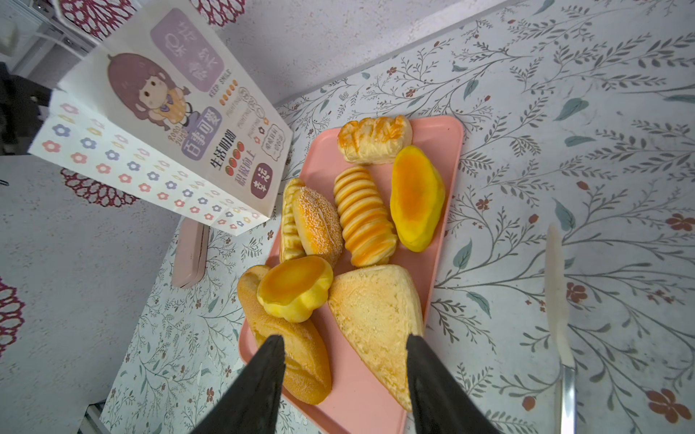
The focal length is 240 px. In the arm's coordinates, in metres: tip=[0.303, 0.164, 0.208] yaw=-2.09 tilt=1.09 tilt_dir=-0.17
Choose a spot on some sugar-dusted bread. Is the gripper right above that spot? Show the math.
Sugar-dusted bread: at (373, 299)
Where the gripper would land: (451, 354)
Error right in the picture ≈ -0.057 m
Error up in the picture ≈ 0.047 m
Picture right, in the arm's axes = (cos(yaw), sin(yaw)) = (cos(-2.09), sin(-2.09)) = (-0.496, -0.868)
Picture up, in the arm's axes = (-sin(yaw), cos(yaw)) = (0.868, -0.496)
Move = error right * picture right + error up * picture up = -0.057 * (-0.496, -0.868) + 0.047 * (0.868, -0.496) = (0.069, 0.026) m
Goal = tip + move = (0.303, 0.164) + (0.069, 0.026) = (0.372, 0.190) m
Distance to move = sqrt(0.069^2 + 0.026^2) = 0.074 m
Lined up (within 0.02 m)? 0.074 >= 0.02, so no
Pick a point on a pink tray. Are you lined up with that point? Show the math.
Pink tray: at (358, 409)
Where the gripper would land: (451, 354)
Error right in the picture ≈ -0.106 m
Error up in the picture ≈ -0.047 m
Picture right, in the arm's axes = (cos(yaw), sin(yaw)) = (cos(-2.09), sin(-2.09)) = (-0.496, -0.868)
Picture up, in the arm's axes = (-sin(yaw), cos(yaw)) = (0.868, -0.496)
Move = error right * picture right + error up * picture up = -0.106 * (-0.496, -0.868) + (-0.047) * (0.868, -0.496) = (0.012, 0.115) m
Goal = tip + move = (0.303, 0.164) + (0.012, 0.115) = (0.315, 0.279) m
Distance to move = sqrt(0.012^2 + 0.115^2) = 0.116 m
Lined up (within 0.02 m)? 0.116 >= 0.02, so no
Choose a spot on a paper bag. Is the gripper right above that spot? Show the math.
Paper bag: at (163, 121)
Where the gripper would land: (451, 354)
Error right in the picture ≈ -0.237 m
Error up in the picture ≈ 0.235 m
Picture right, in the arm's axes = (cos(yaw), sin(yaw)) = (cos(-2.09), sin(-2.09)) = (-0.496, -0.868)
Picture up, in the arm's axes = (-sin(yaw), cos(yaw)) = (0.868, -0.496)
Move = error right * picture right + error up * picture up = -0.237 * (-0.496, -0.868) + 0.235 * (0.868, -0.496) = (0.322, 0.089) m
Goal = tip + move = (0.303, 0.164) + (0.322, 0.089) = (0.625, 0.253) m
Distance to move = sqrt(0.322^2 + 0.089^2) = 0.334 m
Lined up (within 0.02 m)? 0.334 >= 0.02, so no
